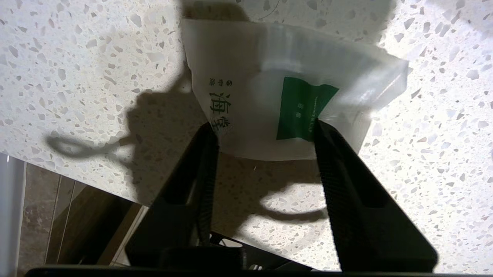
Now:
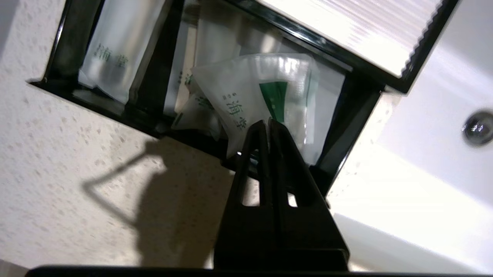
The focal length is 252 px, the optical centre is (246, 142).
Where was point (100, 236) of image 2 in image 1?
[96, 104]
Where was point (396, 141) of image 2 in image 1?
out of view
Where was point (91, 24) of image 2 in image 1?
out of view
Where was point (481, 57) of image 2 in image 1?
out of view
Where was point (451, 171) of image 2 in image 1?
out of view
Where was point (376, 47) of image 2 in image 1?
out of view
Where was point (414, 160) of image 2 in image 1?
out of view
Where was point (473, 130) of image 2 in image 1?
out of view
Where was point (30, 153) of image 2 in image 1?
out of view
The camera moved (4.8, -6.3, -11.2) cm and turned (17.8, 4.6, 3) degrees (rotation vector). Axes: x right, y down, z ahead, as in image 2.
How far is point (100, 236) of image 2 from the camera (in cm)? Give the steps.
In image 1: (96, 104)
Lens distortion: small
Corrected for the turn = (96, 104) rotated by (-17.8, -4.6, -3) degrees = (66, 192)
Shift in y = 192 - 236 = -44 px
Pixels from centre = 192 - 142 = 50 px
Depth = (focal length × move down - pixels from centre × move ahead) / shift = (252 × (-6.3) - 50 × (-11.2)) / (-44) = (-1587.6 - (-560)) / (-44) = -1027.6 / (-44) = 23.4 cm
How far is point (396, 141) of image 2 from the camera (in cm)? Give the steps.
In image 1: out of view, so can't triangulate
Depth ≈ 38.4 cm
